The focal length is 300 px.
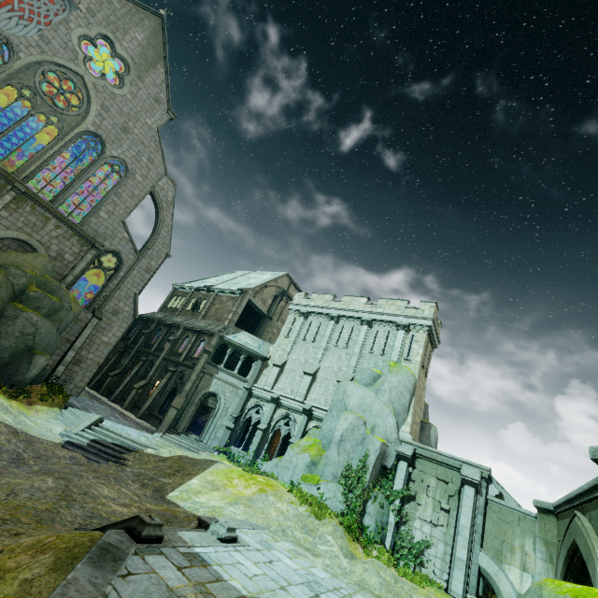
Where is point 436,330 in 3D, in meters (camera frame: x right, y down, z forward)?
(11.26, 2.56, 24.44)

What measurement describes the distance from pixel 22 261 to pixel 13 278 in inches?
67.1

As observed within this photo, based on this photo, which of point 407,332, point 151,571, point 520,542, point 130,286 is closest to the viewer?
point 151,571

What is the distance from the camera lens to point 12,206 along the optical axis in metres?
19.8

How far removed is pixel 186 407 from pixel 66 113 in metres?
24.3

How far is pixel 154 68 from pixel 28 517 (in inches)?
1301

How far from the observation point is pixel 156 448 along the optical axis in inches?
696

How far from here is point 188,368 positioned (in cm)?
2684

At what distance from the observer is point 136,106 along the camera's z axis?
84.7ft

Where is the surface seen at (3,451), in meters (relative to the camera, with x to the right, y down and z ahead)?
(-11.46, 5.92, 11.59)

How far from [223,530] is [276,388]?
55.7ft

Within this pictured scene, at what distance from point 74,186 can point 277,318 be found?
22.5 meters

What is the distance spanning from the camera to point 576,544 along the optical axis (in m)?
7.56

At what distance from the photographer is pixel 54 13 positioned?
20953 mm

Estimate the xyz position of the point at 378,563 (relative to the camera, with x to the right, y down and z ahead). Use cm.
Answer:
(326, 1083, 1222)

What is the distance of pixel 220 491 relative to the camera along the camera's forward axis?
14.0 m

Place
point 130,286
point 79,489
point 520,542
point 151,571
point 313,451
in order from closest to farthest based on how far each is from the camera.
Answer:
point 151,571
point 79,489
point 520,542
point 313,451
point 130,286

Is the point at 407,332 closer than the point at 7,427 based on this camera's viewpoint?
No

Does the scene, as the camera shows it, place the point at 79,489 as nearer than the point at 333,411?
Yes

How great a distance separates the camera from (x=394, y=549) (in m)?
16.2

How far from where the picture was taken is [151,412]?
83.6ft

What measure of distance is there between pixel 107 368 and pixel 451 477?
107ft
